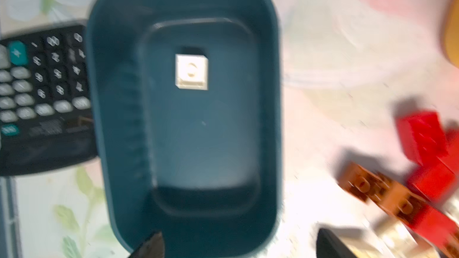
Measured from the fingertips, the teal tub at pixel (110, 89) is one hundred seventy-two millimetres away.
